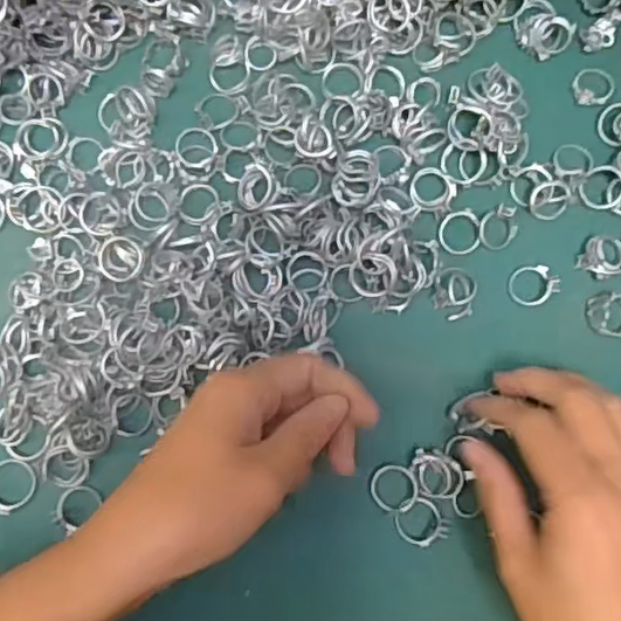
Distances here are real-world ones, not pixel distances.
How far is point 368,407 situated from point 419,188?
4.78 inches

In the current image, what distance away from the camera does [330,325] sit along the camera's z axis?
0.352m

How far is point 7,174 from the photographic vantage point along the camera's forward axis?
0.350m

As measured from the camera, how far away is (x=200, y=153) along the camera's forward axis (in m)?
0.358

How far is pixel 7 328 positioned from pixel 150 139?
0.387 feet

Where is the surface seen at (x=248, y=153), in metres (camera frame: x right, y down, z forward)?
(-0.031, -0.079, 0.355)

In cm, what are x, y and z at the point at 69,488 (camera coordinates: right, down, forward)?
(-11.3, 8.3, 32.9)

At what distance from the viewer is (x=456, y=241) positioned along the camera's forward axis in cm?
36.1

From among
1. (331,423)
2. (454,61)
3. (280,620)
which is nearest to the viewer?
(331,423)

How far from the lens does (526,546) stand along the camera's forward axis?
0.288 meters

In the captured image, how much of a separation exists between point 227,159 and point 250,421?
14.7cm

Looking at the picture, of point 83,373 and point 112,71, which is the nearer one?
point 83,373

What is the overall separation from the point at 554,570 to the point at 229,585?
0.477 ft

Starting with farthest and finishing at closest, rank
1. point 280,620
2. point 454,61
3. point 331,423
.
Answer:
point 454,61 → point 280,620 → point 331,423

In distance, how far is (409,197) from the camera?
36.1cm

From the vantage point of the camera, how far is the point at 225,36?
0.359 meters

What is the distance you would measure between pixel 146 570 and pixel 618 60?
1.114ft

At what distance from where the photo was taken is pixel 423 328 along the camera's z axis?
357 millimetres

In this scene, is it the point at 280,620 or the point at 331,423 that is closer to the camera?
the point at 331,423

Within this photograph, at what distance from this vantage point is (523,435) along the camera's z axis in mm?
297

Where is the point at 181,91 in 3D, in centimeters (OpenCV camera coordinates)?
(-6.7, -11.4, 36.3)

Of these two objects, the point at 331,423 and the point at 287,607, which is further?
the point at 287,607

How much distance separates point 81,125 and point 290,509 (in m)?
0.222
